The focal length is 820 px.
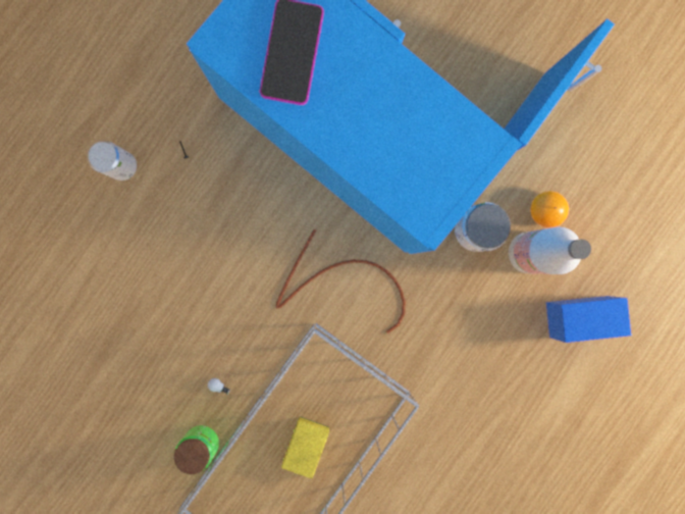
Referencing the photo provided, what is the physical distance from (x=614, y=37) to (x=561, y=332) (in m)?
0.556

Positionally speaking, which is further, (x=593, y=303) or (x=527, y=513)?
(x=527, y=513)

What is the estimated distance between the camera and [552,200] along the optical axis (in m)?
1.431

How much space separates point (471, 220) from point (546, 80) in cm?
26.7

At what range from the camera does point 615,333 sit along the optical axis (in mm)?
1391

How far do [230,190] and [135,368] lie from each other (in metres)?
0.364

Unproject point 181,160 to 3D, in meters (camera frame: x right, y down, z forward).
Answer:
(-0.290, -0.174, 1.475)

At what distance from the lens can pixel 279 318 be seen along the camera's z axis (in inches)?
58.10

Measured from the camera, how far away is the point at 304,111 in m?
1.153

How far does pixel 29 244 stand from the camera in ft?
4.812

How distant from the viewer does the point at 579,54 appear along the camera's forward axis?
3.860 feet

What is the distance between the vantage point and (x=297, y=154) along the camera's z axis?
1.343 metres

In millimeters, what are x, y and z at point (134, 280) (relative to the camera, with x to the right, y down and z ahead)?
(-375, 43, 1470)

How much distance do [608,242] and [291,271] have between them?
1.911 ft

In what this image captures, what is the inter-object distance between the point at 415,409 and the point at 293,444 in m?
0.243

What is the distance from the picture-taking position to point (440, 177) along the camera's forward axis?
115.7 cm

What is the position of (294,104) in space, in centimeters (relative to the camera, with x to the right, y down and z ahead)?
(-6.8, -21.5, 115.3)

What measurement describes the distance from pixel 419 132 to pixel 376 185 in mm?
97

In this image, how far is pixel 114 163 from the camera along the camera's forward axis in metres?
1.340
